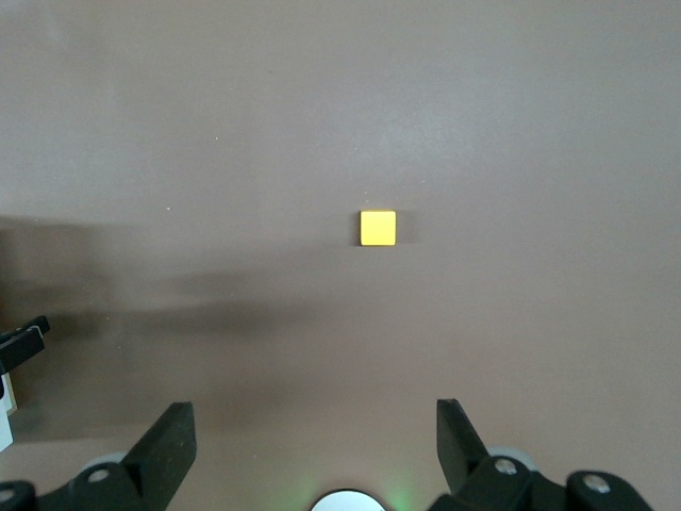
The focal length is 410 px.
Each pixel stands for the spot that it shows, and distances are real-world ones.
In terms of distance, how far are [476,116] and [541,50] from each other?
0.429ft

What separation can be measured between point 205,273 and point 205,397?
0.22 m

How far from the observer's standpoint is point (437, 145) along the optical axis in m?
0.63

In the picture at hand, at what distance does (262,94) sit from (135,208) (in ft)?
0.90

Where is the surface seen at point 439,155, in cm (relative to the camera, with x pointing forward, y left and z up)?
(63.6, -14.9, 15.6)

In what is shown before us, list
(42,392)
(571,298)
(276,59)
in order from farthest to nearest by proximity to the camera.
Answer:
(42,392) > (571,298) > (276,59)

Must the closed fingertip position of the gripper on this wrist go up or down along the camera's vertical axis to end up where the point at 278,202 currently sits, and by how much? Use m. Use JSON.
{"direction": "up", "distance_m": 0.146}

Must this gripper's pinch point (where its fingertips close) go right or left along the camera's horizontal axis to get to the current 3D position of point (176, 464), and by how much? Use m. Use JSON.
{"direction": "left", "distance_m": 0.044}

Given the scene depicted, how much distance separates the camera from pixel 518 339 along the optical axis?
2.240 ft

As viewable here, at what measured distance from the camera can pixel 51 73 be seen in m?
0.63

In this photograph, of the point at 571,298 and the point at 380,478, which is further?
the point at 380,478

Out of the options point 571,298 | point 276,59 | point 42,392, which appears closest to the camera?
point 276,59

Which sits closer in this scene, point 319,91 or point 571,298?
point 319,91

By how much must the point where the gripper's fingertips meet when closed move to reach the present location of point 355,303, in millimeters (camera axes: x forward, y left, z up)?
(517, -32, -17)

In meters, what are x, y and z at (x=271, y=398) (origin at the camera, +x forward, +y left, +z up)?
(0.715, 0.124, -0.246)

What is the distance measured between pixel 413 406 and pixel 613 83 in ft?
1.96

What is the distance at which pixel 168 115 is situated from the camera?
25.07 inches

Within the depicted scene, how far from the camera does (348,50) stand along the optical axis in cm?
61.2

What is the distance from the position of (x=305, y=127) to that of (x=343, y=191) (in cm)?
11.3

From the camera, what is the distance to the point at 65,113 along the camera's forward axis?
0.64 meters

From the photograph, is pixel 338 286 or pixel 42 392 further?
pixel 42 392

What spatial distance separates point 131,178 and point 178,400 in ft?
1.27

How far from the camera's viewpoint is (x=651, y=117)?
61.5 centimetres

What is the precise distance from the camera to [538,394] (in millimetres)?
699

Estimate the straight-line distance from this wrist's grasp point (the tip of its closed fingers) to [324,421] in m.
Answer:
0.60

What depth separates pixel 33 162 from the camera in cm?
65.6

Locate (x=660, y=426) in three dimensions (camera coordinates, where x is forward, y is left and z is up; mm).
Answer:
(702, -545, -291)
